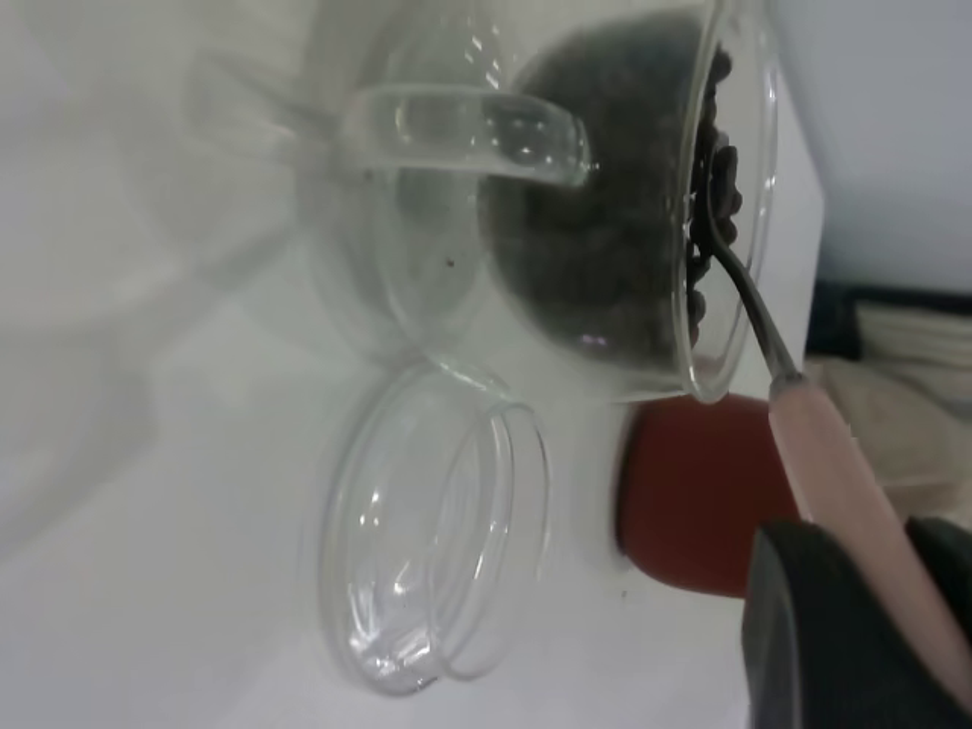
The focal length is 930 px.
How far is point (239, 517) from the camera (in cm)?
19.5
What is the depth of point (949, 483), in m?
1.181
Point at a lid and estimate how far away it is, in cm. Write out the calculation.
Pixel: (436, 509)
Edges: (390, 693), (476, 386)
Size in the image = √((476 − 390)² + (693 − 386)²) = 319 px
Actual size ≈ 9.1 cm
Distance = focal length × actual size / size in the image = 930 × 9.1 / 319 = 26.5 cm
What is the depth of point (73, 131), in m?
0.148
